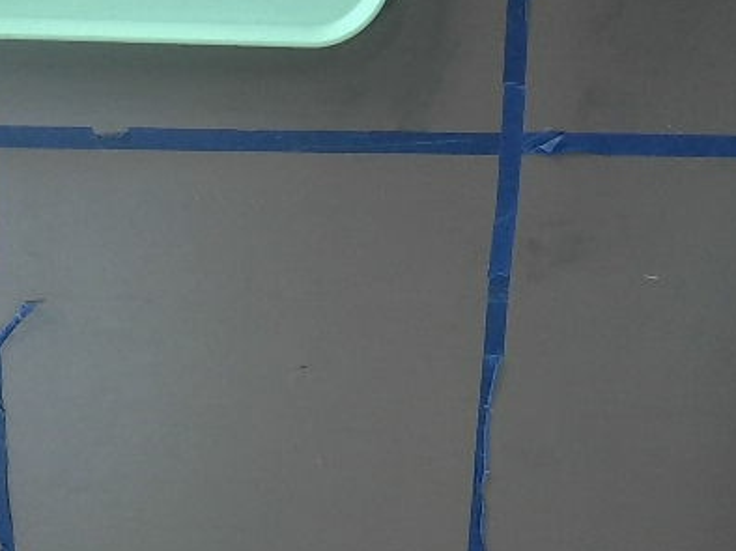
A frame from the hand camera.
depth from camera for the spot at x=512, y=337
(in meters) A rough figure will do. Number only.
0.43
what is distance of the spot at x=142, y=197 to the camera
(in meters) A rough figure will do. Number only.
0.40
Estimate the distance between the camera and the spot at x=643, y=367. (in meters) A rough figure will do. Number only.
0.43
What's the camera's distance to the spot at x=77, y=238 in meters? A rough figure will do. Number only.
0.40
what depth is the spot at x=217, y=296 at
(in meters) A rough figure will do. Number only.
0.41
Give the depth of the spot at x=673, y=245 relative to the camera. (in meters) A rough figure will do. Number only.
0.42
